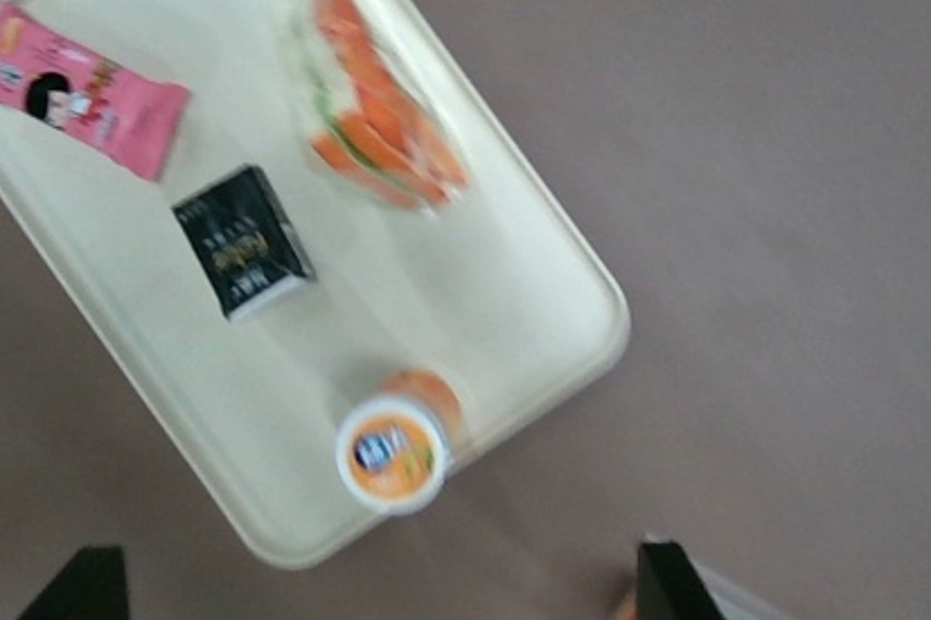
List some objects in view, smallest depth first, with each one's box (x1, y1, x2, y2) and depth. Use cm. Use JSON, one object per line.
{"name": "orange bottle", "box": [336, 370, 464, 514], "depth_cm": 42.4}
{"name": "black small box", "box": [174, 165, 313, 322], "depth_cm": 48.3}

